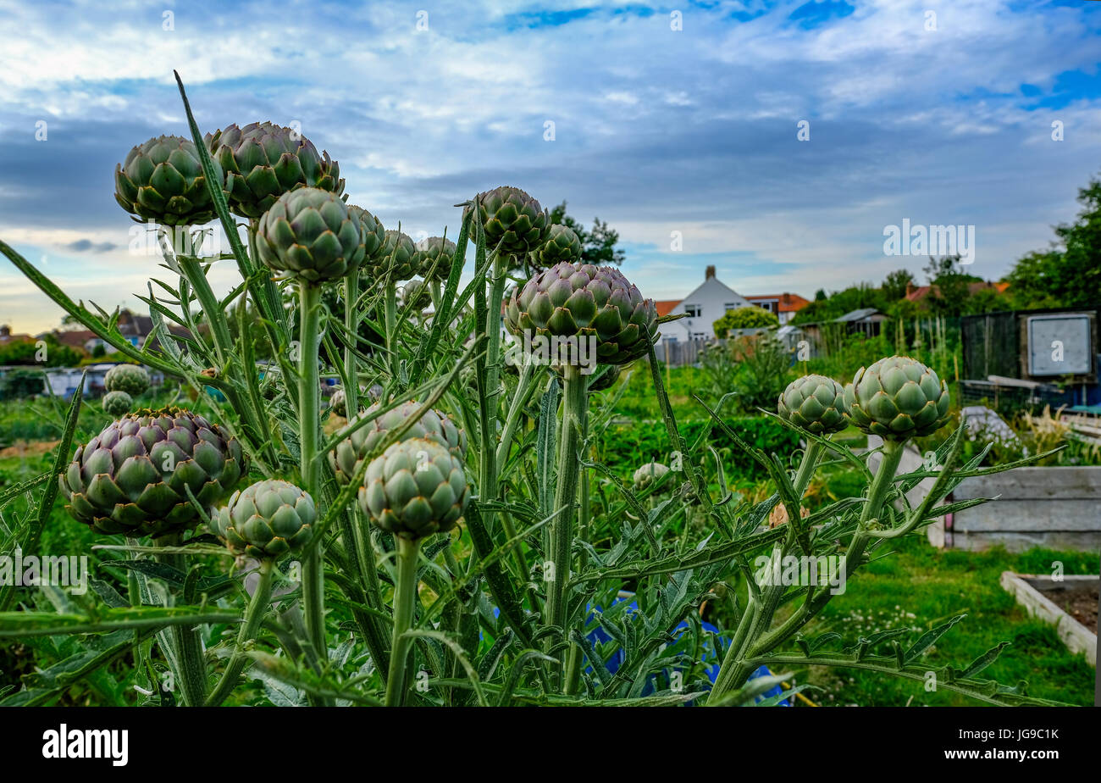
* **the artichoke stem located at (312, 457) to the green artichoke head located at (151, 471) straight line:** 128 mm
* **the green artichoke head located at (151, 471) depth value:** 768 mm
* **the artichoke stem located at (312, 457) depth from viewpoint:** 746 mm
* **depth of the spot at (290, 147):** 790 mm
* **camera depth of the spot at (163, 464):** 768 mm
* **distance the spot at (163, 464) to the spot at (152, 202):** 200 mm
